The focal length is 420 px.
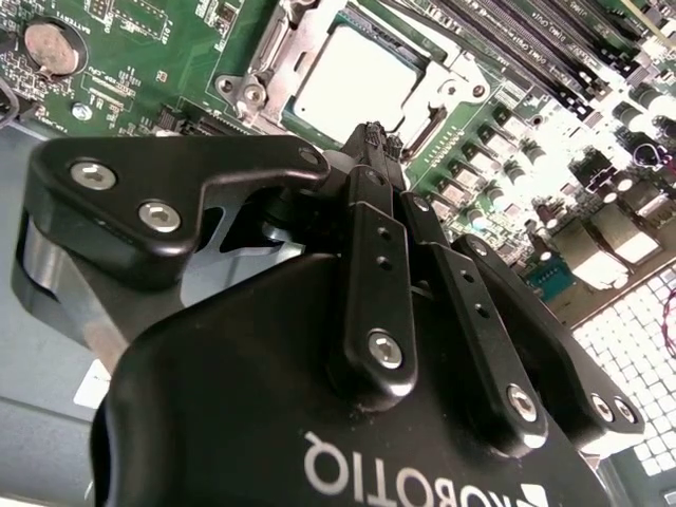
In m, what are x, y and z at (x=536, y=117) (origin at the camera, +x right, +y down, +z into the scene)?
(0.090, -0.060, 0.187)

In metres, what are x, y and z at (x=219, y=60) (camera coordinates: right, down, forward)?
(-0.049, -0.080, 0.174)

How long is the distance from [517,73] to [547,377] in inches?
5.14

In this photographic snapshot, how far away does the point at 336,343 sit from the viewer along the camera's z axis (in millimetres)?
71

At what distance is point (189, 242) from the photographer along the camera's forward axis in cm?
7.6

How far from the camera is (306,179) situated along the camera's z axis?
0.114m

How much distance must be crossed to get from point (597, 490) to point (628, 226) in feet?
0.527

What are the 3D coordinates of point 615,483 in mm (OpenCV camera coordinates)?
(116, 96, 171)

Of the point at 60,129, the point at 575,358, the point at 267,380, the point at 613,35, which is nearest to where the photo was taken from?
the point at 267,380

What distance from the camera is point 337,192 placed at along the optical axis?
12.4cm

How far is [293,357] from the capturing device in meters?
0.070

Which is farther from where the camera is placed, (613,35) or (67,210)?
(613,35)

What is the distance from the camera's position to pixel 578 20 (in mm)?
159

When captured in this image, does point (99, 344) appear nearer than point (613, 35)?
Yes

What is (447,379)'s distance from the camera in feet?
0.269

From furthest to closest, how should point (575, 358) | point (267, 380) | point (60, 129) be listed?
1. point (60, 129)
2. point (575, 358)
3. point (267, 380)

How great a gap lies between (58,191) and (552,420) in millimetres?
104

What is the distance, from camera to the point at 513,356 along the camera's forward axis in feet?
0.283

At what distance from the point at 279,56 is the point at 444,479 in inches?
6.21

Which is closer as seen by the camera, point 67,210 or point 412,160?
point 67,210

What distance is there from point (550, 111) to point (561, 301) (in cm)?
10.8

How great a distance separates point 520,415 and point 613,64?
0.153 m

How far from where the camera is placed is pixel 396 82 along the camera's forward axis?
17.2 cm
